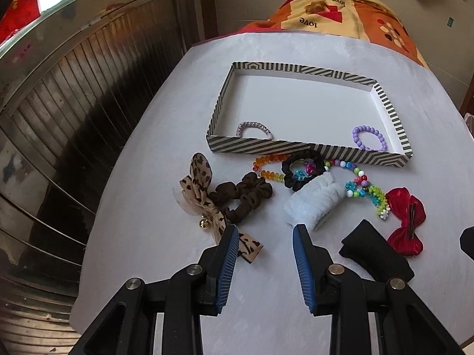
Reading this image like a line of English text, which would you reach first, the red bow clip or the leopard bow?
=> the leopard bow
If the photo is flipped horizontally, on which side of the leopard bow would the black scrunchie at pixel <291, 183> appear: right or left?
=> left
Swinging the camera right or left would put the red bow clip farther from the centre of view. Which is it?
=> left
